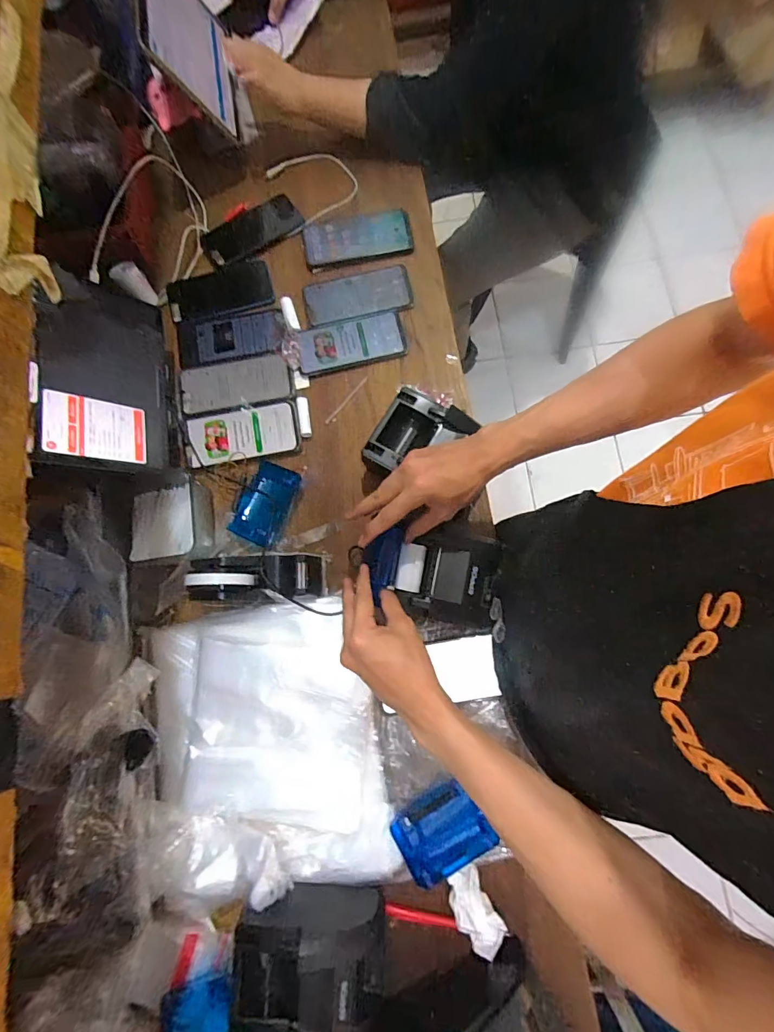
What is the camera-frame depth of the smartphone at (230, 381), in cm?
64.1
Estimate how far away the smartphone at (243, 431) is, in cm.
62.7
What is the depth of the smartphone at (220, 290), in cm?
67.8
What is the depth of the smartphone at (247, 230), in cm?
69.0
